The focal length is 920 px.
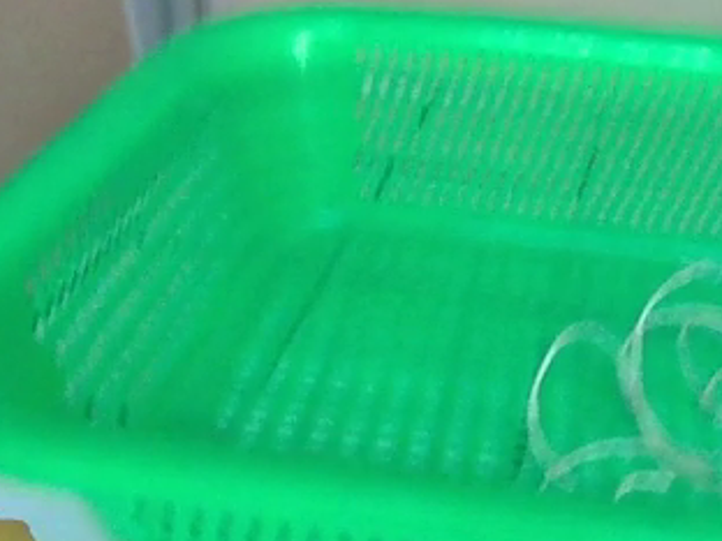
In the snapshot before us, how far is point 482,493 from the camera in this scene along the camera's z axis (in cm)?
18.0

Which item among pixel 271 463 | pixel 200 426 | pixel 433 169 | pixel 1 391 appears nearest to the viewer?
pixel 271 463

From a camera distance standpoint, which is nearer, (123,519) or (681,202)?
(123,519)

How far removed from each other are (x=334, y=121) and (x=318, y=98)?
0.013 metres

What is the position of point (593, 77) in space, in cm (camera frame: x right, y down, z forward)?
(9.7, -8.1, 37.1)

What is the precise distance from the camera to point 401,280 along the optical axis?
38.9cm

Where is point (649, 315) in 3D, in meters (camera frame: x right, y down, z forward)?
(0.118, 0.019, 0.365)

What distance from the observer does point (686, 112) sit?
0.369 meters

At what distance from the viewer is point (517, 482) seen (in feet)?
0.979

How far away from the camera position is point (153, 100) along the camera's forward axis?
330mm

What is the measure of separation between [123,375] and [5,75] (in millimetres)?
219

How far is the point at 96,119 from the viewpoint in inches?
12.15

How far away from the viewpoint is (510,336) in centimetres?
35.8

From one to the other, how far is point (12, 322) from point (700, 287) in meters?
0.266

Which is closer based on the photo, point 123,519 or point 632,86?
point 123,519

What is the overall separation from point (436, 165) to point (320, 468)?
0.776 ft

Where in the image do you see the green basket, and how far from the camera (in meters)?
(47, 280), 0.272 meters

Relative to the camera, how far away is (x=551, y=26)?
1.230ft
